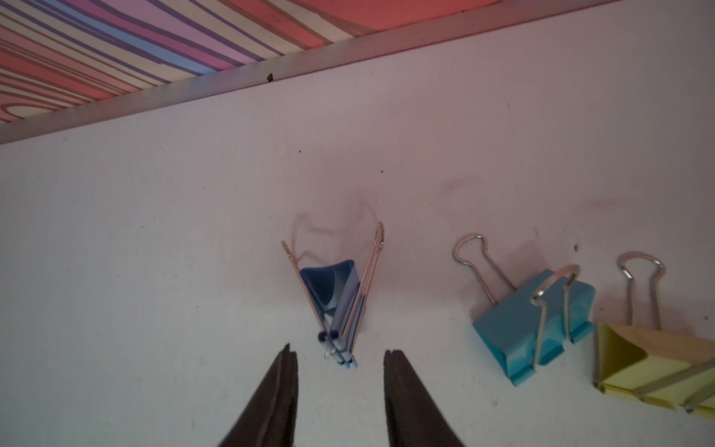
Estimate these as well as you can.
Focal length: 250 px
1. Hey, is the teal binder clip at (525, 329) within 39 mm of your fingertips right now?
No
